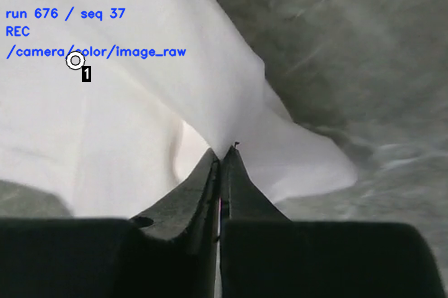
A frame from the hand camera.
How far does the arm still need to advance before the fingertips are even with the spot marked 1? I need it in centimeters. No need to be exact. 8
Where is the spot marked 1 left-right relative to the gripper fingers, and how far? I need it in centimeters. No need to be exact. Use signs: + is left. 9
